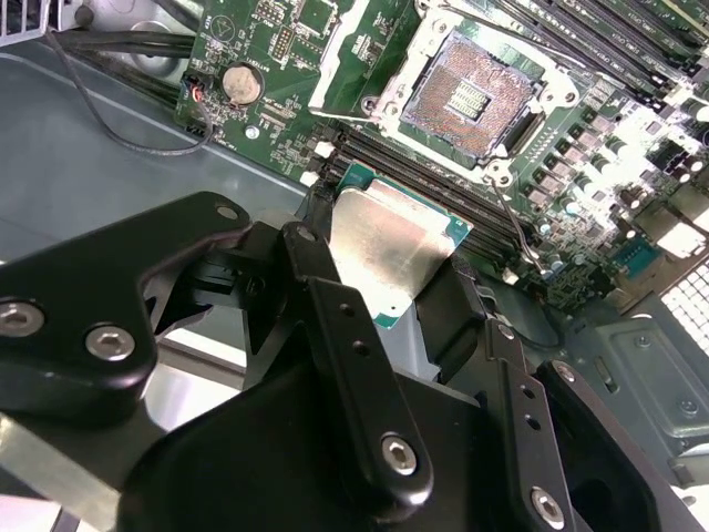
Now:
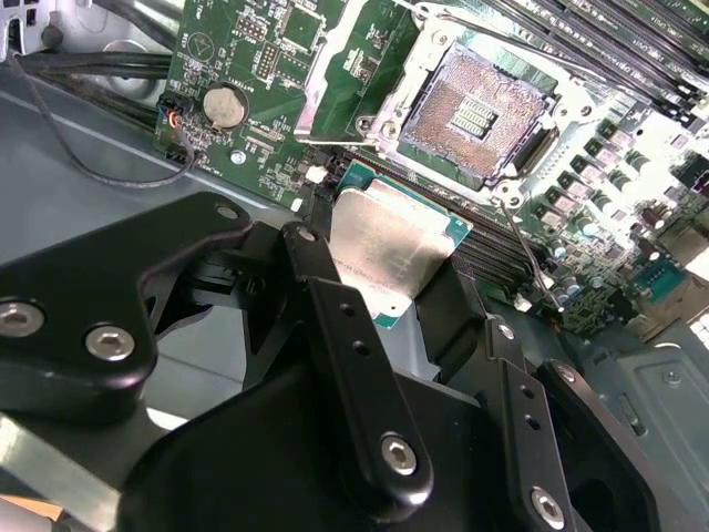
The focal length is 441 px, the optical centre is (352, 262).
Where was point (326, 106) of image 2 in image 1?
[335, 87]
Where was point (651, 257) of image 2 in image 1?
[628, 235]
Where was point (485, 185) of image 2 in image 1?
[478, 164]
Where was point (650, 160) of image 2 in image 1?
[627, 144]
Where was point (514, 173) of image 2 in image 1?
[504, 153]
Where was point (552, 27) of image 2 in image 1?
[540, 19]
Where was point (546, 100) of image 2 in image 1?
[534, 86]
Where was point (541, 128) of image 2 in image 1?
[529, 111]
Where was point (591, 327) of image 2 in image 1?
[573, 303]
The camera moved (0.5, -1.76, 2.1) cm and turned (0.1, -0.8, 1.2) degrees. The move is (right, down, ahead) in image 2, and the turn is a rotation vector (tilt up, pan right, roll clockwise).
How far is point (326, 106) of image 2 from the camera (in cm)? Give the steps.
Match in image 1: (335, 87)
Lens distortion: small
Without the rotation = (335, 87) rotated by (-0.1, 0.8, -1.2) degrees = (338, 88)
Shift in y = 88 − 106 = -18 px
Pixels from centre = 88 − 262 = -174 px
Depth = (focal length × move down − pixels from centre × move ahead) ÷ shift = (441 × (-1.76) − (-174) × 2.1) ÷ (-18) = (-776.16 − (-365.4)) ÷ (-18) = -410.76 ÷ (-18) = 22.8 cm
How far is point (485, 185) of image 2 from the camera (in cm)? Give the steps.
Match in image 1: (478, 164)
Lens distortion: small
Without the rotation = (478, 164) rotated by (-0.1, 0.8, -1.2) degrees = (483, 162)
Shift in y = 162 − 185 = -23 px
Pixels from centre = 162 − 262 = -100 px
Depth = (focal length × move down − pixels from centre × move ahead) ÷ shift = (441 × (-1.76) − (-100) × 2.1) ÷ (-23) = (-776.16 − (-210)) ÷ (-23) = -566.16 ÷ (-23) = 24.6 cm
